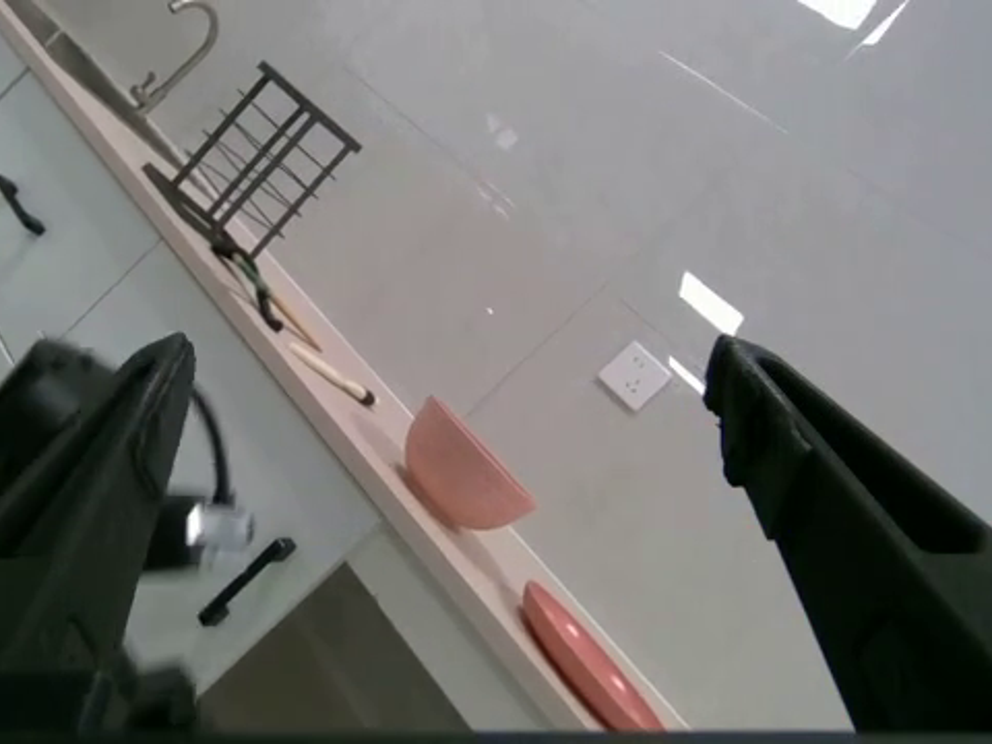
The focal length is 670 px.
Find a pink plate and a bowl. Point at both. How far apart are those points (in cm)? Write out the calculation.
Pink plate: pixel (598, 680), depth ≈ 48.9 cm
Bowl: pixel (463, 484), depth ≈ 58.7 cm
Offset across the image ≈ 15.7 cm
Depth offset = 58.7 - 48.9 = 9.8 cm
Distance = √(offset across the image² + depth offset²) = √(15.7² + 9.8²) = 18.5 cm
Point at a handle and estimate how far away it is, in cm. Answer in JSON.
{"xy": [275, 554], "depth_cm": 55.1}
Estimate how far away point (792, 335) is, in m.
1.03
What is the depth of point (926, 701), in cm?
7.1
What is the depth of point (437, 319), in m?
1.25
